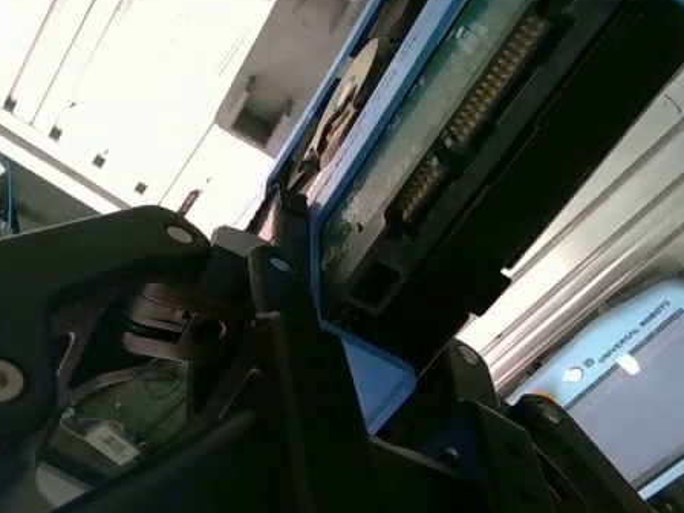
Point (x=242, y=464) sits 7.4 centimeters from the camera.
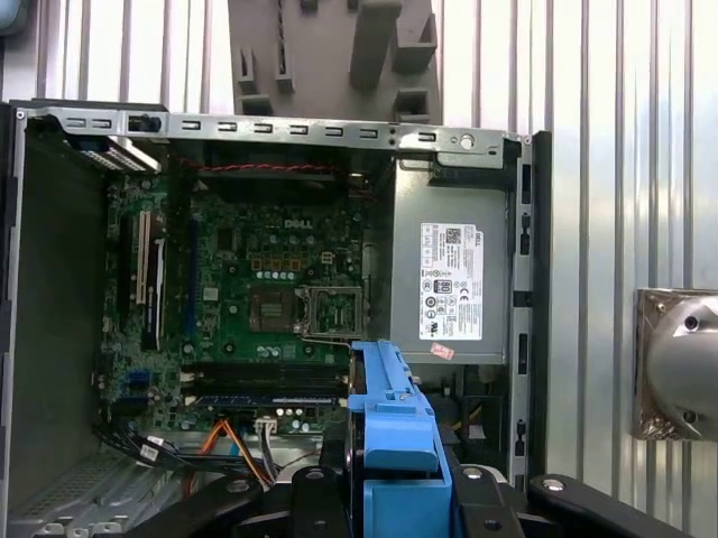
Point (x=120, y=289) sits 41.4 centimeters from the camera.
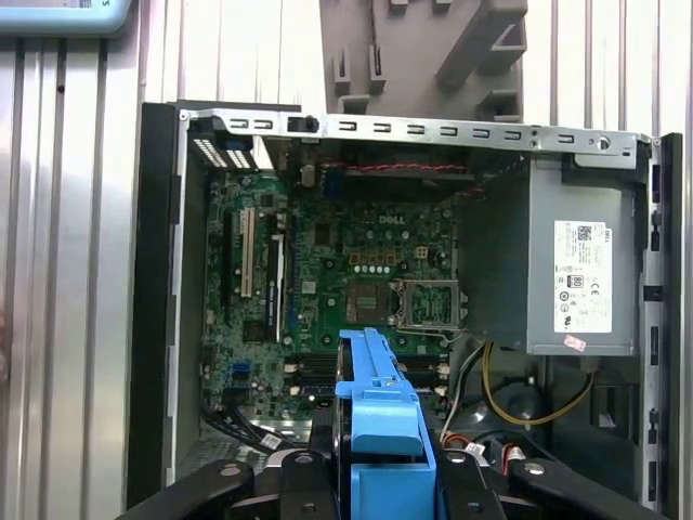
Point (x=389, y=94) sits 44.6 centimeters from the camera.
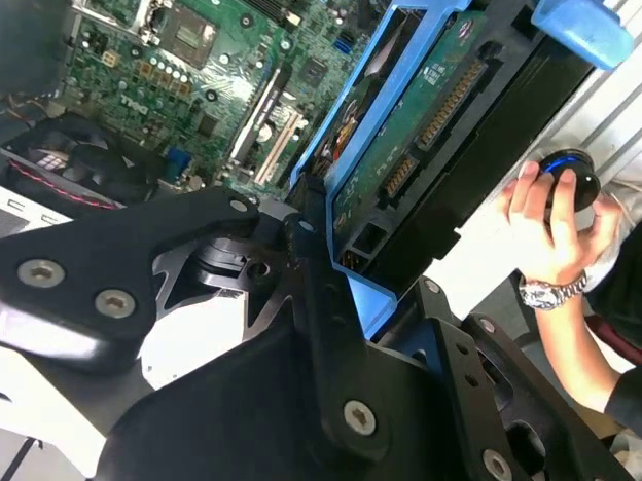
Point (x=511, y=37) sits 10.0 centimeters from the camera.
